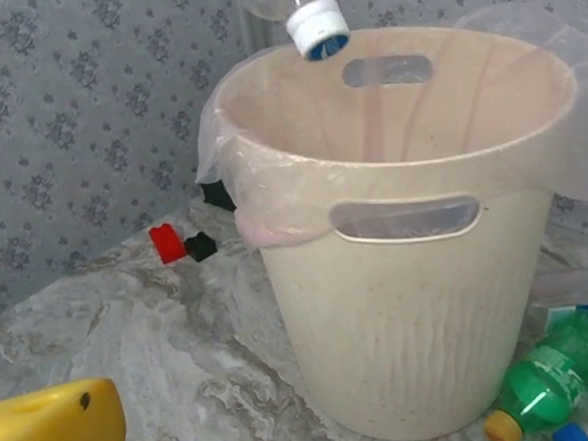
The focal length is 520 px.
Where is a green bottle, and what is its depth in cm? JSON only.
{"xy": [542, 390], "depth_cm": 43.9}
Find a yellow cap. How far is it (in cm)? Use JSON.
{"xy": [503, 432], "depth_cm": 42.0}
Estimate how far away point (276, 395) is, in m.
0.512
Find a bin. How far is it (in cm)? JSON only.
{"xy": [391, 170], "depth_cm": 27.9}
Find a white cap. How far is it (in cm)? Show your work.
Location: (318, 28)
Endpoints: (294, 42), (344, 17)
Apparent span = sqrt((344 - 294)**2 + (42 - 17)**2) = 56 px
Physical span ~ 3.0 cm
Depth = focal length * physical span / apparent span = 520 * 3.0 / 56 = 27.9 cm
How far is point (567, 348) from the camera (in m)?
0.464
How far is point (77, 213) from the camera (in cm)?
73.6
